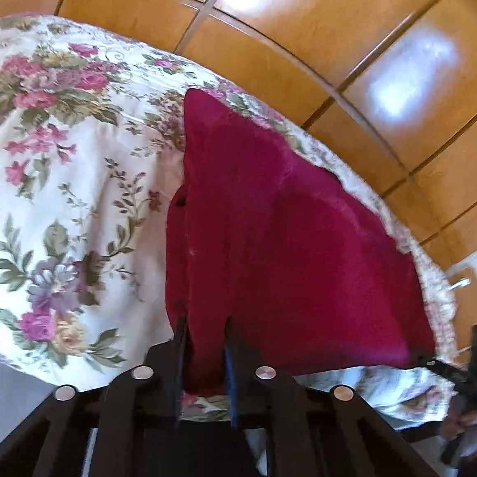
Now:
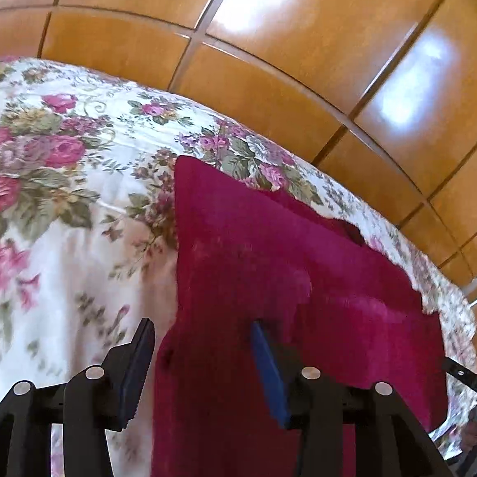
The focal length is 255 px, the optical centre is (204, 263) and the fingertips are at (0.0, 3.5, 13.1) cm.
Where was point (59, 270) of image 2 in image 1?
[93, 143]
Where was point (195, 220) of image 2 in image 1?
[200, 130]
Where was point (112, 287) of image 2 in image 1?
[132, 160]
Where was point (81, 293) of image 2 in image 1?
[109, 158]
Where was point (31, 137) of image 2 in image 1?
[62, 70]
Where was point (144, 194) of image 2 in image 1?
[157, 114]
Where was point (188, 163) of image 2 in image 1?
[196, 94]
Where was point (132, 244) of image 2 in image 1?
[148, 139]
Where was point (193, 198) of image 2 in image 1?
[199, 116]
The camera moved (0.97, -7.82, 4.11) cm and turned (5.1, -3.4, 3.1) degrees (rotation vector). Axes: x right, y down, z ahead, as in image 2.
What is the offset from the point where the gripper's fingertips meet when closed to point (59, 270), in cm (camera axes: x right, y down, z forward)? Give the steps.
In image 1: (93, 143)
Lens distortion: too large to triangulate
Estimated depth ≈ 14.4 cm
Right of the camera ≈ -9.3 cm
Down from the camera ≈ 0.5 cm
From the fingertips = (right, down, depth) - fingertips = (-9.3, 0.5, 14.4) - (0.0, 3.5, 13.1) = (-9.3, -3.0, 1.3) cm
Between the fingers? no
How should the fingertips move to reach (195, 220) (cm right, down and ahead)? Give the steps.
In image 1: (200, 130)
Lens distortion: too large to triangulate
Estimated depth ≈ 19.0 cm
Right of the camera = (x - centre x) * depth / focal length = (195 - 204) * 19.0 / 255 = -0.7 cm
Down from the camera = (y - centre y) * depth / focal length = (220 - 263) * 19.0 / 255 = -3.2 cm
From the fingertips = (right, down, depth) - fingertips = (-0.7, -3.2, 19.0) - (0.0, 3.5, 13.1) = (-0.7, -6.7, 5.9) cm
Between the fingers? no
